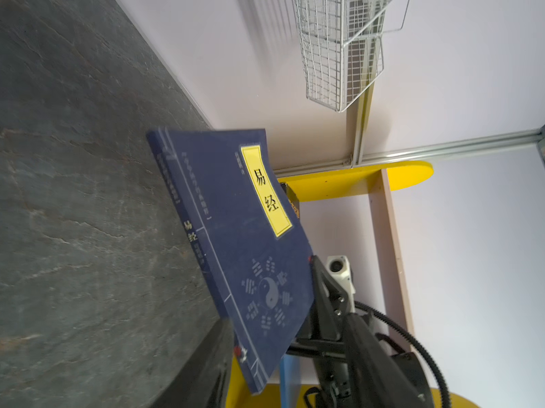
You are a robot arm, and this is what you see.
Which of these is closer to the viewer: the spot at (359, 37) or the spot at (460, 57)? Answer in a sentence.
Measured from the camera, the closer of the spot at (359, 37) and the spot at (460, 57) is the spot at (359, 37).

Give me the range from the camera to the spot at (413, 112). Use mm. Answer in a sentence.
In camera coordinates, the spot at (413, 112) has a depth of 592 mm.

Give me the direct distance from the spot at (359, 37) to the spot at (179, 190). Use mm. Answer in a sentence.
Going straight from the spot at (359, 37) to the spot at (179, 190) covers 411 mm.

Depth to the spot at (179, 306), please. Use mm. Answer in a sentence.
Seen from the camera, the spot at (179, 306) lies at a depth of 402 mm.

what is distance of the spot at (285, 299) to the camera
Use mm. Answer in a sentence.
The spot at (285, 299) appears at a camera distance of 210 mm.

